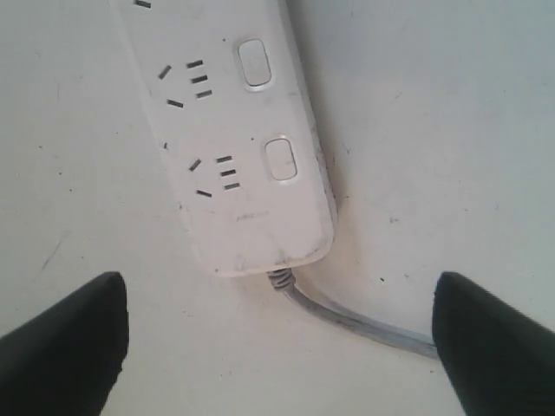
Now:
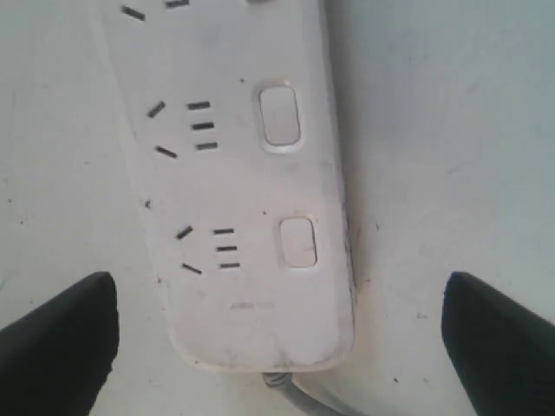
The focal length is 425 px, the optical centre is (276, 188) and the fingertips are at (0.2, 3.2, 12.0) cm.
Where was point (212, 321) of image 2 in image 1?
[224, 234]
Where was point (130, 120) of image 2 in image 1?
[146, 83]
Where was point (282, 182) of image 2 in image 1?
[262, 113]
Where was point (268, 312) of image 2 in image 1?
[265, 219]
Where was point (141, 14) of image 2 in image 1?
[148, 3]
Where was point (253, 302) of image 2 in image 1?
[253, 213]
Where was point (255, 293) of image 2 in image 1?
[253, 205]
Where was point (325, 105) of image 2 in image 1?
[286, 49]
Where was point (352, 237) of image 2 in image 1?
[328, 161]
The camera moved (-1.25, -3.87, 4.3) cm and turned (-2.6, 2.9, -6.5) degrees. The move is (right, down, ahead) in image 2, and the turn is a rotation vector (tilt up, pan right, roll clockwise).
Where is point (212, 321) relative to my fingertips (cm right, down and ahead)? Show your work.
In image 1: (224, 234)
Lens distortion: small
With the camera's turn undone = (224, 234) rotated by (2.6, -2.9, 6.5) degrees = (198, 207)
Parallax in y = 207 − 321 = -114 px
Pixels from centre = 207 − 188 = 19 px
Depth = (focal length × move down − pixels from centre × move ahead) / parallax = (425 × (-3.87) − 19 × 4.3) / (-114) = (-1644.75 − 81.7) / (-114) = -1726.45 / (-114) = 15.1 cm
Right of the camera = (x − centre x) × depth / focal length = (212 − 276) × 15.1 / 425 = -2.3 cm
Down from the camera = (y − centre y) × depth / focal length = (321 − 188) × 15.1 / 425 = 4.7 cm
Offset = (right, down, depth) − fingertips = (-2.3, 4.7, 15.1) − (0.2, 3.2, 12.0) = (-2.5, 1.5, 3.1) cm
Would the fingertips close on that exact spot? no
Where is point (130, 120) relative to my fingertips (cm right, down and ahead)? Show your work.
In image 1: (146, 83)
Lens distortion: small
With the camera's turn undone = (146, 83) rotated by (2.6, -2.9, 6.5) degrees = (135, 45)
Parallax in y = 45 − 120 = -75 px
Pixels from centre = 45 − 188 = -143 px
Depth = (focal length × move down − pixels from centre × move ahead) / parallax = (425 × (-3.87) − (-143) × 4.3) / (-75) = (-1644.75 − (-614.9)) / (-75) = -1029.85 / (-75) = 13.7 cm
Right of the camera = (x − centre x) × depth / focal length = (130 − 276) × 13.7 / 425 = -4.7 cm
Down from the camera = (y − centre y) × depth / focal length = (120 − 188) × 13.7 / 425 = -2.2 cm
Offset = (right, down, depth) − fingertips = (-4.7, -2.2, 13.7) − (0.2, 3.2, 12.0) = (-4.9, -5.4, 1.7) cm
Would the fingertips close on that exact spot? no
